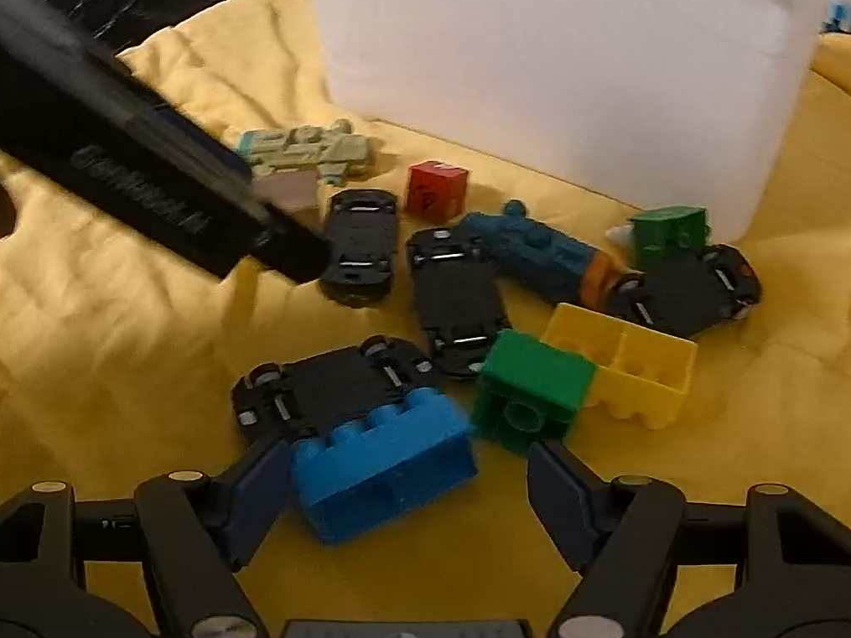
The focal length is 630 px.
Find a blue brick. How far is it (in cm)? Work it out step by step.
Pixel: (385, 465)
Edge pixels: (298, 503), (471, 424)
Span in the image = √((471 - 298)² + (503 - 424)²) = 190 px
Physical span ≈ 5.1 cm
Distance from the camera = focal length × physical span / span in the image = 630 × 5.1 / 190 = 16.9 cm
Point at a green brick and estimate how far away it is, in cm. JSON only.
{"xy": [532, 390], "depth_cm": 17.2}
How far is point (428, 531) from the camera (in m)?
0.169
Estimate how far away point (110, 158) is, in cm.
11.7
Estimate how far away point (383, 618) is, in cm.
15.1
